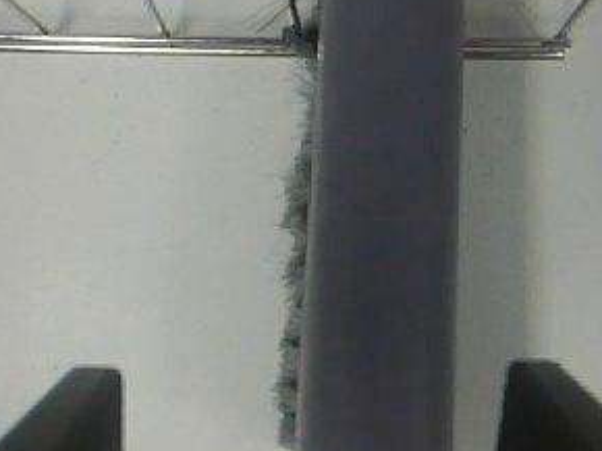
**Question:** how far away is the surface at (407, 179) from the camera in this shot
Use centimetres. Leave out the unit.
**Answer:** 19.7

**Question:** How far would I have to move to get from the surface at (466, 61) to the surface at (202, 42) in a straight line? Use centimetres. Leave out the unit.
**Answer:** 7.8

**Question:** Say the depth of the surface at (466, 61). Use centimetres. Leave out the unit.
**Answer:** 30.3

